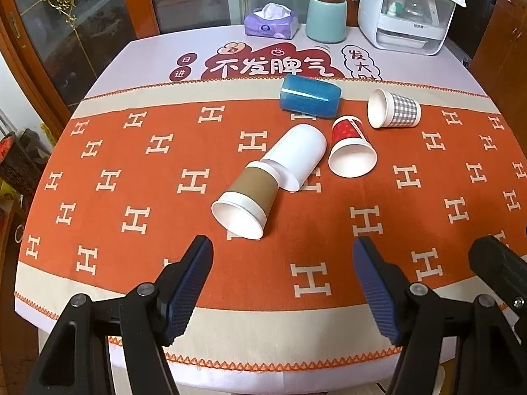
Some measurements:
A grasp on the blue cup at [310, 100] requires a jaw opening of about 6.8 centimeters.
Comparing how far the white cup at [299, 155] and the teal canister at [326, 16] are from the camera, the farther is the teal canister.
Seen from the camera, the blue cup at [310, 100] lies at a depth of 43.3 centimeters.
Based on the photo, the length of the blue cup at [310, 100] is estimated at 10.7 centimeters.
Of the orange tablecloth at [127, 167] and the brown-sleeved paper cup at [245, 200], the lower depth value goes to the brown-sleeved paper cup.
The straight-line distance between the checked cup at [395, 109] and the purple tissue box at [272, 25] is 43.1 centimeters.
